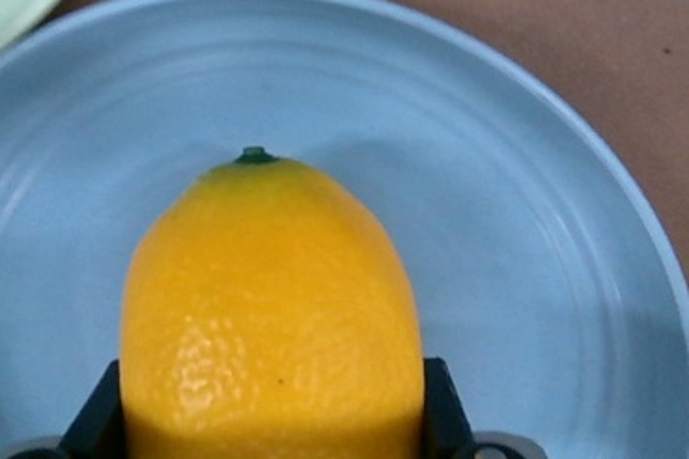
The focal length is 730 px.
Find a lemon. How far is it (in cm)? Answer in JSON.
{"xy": [273, 368], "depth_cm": 12.0}
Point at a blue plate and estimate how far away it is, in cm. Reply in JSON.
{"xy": [12, 209], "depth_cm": 17.5}
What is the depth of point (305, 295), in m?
0.125
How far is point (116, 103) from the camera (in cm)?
16.5
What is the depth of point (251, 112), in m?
0.167
